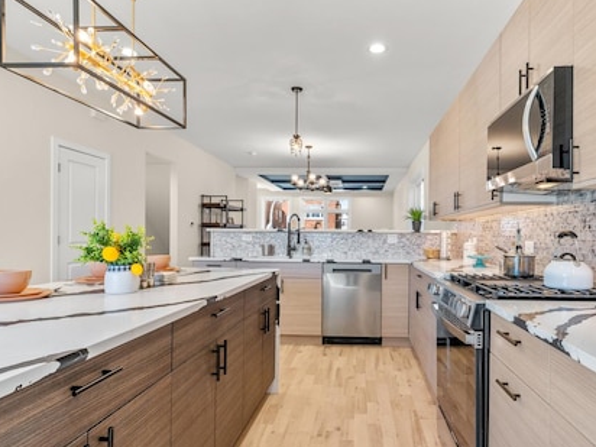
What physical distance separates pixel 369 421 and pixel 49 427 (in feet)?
6.79

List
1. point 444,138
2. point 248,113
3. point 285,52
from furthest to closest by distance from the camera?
point 248,113 → point 444,138 → point 285,52

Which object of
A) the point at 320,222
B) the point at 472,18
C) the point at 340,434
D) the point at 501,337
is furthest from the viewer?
the point at 320,222

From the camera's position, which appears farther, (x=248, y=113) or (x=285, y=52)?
(x=248, y=113)

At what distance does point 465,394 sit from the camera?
1.75m

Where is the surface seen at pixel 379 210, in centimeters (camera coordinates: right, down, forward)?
(264, -39, 1357)

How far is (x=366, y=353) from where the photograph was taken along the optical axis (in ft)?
13.6

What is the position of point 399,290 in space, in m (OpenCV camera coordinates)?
(1.09, 0.71, 4.43)

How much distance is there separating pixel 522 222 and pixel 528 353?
194 centimetres

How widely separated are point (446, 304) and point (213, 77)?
3.08 meters

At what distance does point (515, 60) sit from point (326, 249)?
3303 millimetres

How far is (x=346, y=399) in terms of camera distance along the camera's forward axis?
9.52ft

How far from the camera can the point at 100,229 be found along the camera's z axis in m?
1.85

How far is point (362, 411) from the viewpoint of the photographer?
2694 mm

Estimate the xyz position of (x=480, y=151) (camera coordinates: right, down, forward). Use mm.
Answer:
(1244, -485, 2850)

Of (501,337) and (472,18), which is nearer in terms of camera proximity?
(501,337)

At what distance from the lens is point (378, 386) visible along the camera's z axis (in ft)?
10.4

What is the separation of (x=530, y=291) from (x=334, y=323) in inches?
119

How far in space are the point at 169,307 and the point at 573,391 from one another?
1.20m

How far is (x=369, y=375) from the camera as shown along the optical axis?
3.45 m

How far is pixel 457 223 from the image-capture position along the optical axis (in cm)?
491

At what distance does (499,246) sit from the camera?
3.32m

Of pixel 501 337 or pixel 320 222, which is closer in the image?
pixel 501 337
